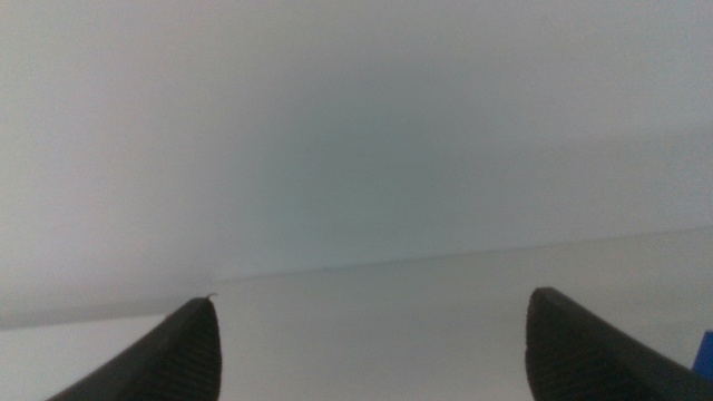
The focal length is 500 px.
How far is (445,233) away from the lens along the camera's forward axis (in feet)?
2.434

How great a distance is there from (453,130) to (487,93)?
0.062 metres

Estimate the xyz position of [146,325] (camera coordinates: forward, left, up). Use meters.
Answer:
(0.705, 0.300, -0.171)

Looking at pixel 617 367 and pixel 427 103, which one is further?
pixel 427 103

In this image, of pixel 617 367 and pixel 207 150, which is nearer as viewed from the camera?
pixel 617 367

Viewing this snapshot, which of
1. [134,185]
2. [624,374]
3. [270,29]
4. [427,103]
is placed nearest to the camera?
[624,374]

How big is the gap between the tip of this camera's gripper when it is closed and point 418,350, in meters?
0.522

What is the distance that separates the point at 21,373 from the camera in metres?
0.652

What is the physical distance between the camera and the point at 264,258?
29.81 inches

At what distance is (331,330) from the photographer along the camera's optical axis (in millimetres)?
662

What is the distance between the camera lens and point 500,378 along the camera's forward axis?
56.7 centimetres

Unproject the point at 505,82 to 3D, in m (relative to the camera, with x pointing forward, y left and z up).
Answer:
(0.625, -0.177, 0.149)

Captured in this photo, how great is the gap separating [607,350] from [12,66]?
0.710 m

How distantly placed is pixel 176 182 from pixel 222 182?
0.061m

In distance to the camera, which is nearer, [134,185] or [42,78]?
[42,78]

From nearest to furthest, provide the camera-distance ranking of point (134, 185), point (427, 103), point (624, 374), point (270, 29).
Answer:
1. point (624, 374)
2. point (270, 29)
3. point (427, 103)
4. point (134, 185)

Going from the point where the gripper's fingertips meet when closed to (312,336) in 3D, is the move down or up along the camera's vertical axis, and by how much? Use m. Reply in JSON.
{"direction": "down", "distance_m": 0.146}

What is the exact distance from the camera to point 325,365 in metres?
0.611

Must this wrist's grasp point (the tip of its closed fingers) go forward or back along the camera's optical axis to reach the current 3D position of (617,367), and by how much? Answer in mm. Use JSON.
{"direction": "back", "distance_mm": 37}

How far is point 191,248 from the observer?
743mm

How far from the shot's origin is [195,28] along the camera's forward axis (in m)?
0.581

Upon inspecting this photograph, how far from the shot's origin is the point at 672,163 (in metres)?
0.690

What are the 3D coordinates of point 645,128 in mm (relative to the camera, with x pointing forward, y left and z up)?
(662, -370, 97)

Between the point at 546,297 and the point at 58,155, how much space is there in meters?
0.706

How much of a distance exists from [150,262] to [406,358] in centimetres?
40.7

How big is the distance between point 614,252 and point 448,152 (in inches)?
11.28

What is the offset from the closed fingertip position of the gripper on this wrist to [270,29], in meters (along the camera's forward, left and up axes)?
(0.465, 0.110, 0.229)
